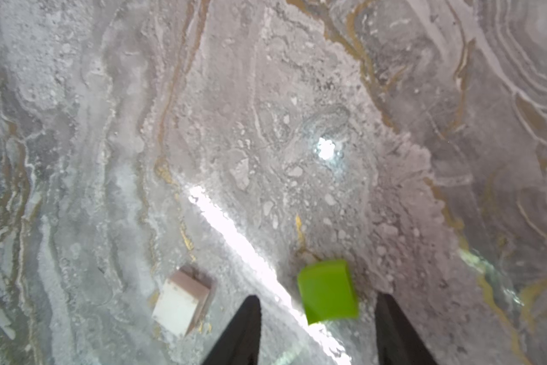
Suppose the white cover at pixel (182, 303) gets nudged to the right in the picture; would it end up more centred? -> Yes.
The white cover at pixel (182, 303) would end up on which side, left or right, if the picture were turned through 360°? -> Left.
